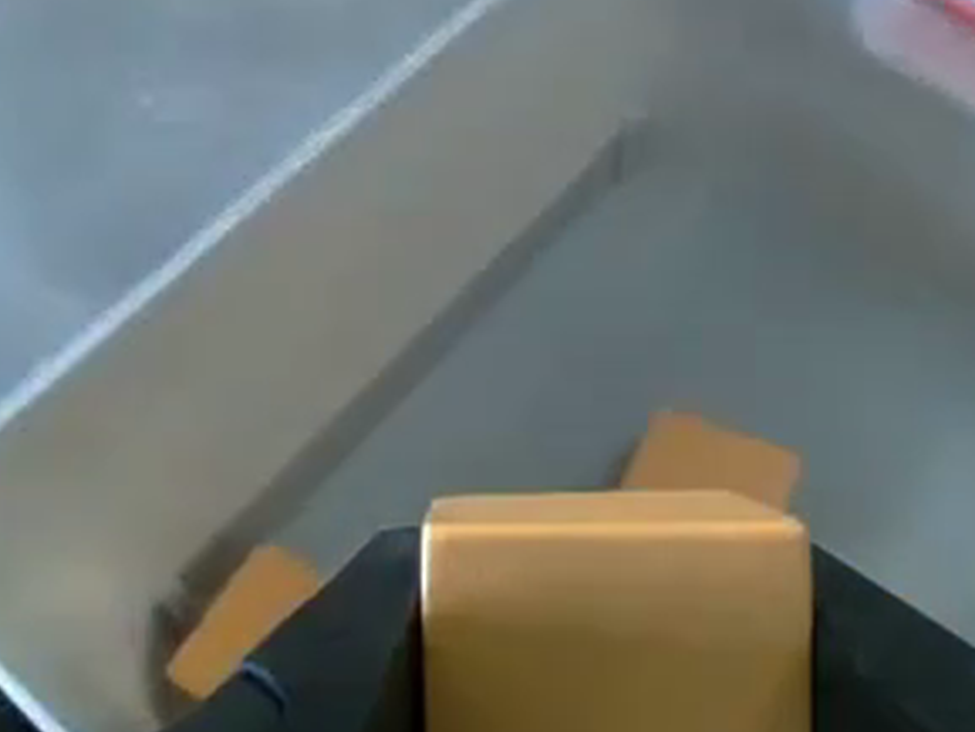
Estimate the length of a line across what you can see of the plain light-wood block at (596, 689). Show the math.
Physical span ≈ 2.9 cm
Opposite edges: (426, 689), (808, 689)
Span in the image = 808 − 426 = 382 px
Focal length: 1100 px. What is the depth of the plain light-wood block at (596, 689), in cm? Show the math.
Depth = focal length × physical span ÷ span in the image = 1100 × 2.9 ÷ 382 = 8.4 cm
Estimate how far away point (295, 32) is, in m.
1.55
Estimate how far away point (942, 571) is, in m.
0.22
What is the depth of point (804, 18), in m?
0.23
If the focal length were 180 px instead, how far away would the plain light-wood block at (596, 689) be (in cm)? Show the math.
Depth = focal length × physical span ÷ span in the image = 180 × 2.9 ÷ 382 = 1.4 cm
